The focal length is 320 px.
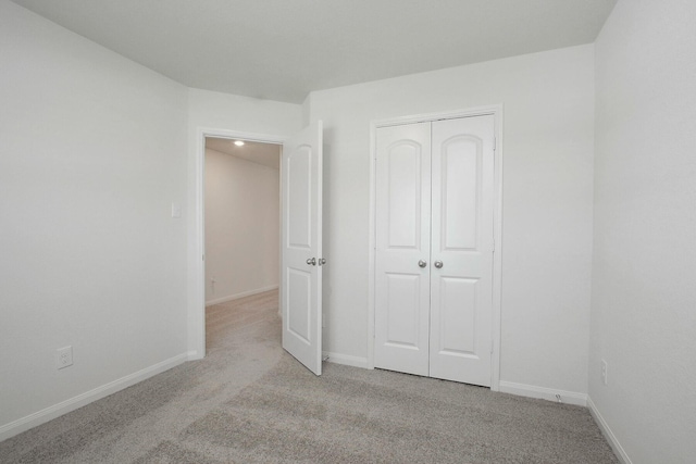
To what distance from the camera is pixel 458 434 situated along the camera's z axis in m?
1.78

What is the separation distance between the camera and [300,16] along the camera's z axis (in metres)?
1.85

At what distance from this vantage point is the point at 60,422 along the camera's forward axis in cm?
189

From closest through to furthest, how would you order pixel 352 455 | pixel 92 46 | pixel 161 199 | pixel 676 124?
pixel 676 124, pixel 352 455, pixel 92 46, pixel 161 199

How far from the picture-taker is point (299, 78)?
102 inches

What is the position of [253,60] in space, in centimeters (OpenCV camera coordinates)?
(-69, -126, 233)

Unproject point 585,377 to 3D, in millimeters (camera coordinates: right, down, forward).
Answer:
(1557, 955, 2072)

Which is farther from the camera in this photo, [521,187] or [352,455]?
[521,187]

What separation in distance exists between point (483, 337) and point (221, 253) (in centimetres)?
412

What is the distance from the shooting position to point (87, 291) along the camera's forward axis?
2.11m

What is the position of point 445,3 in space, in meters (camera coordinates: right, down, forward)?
(0.53, -1.25, 1.73)

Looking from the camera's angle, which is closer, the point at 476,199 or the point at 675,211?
the point at 675,211

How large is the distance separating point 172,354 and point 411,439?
2.07 metres

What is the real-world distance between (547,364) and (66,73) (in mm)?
3663

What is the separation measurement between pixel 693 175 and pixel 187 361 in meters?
3.37

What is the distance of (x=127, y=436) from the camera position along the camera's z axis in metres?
1.75

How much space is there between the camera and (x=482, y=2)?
1717mm

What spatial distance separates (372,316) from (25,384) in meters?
2.22

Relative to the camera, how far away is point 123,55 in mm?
2295

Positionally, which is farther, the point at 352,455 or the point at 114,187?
the point at 114,187

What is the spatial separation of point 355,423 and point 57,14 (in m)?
2.96

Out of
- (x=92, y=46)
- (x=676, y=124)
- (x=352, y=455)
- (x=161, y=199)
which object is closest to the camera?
(x=676, y=124)

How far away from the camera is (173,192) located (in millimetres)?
2686
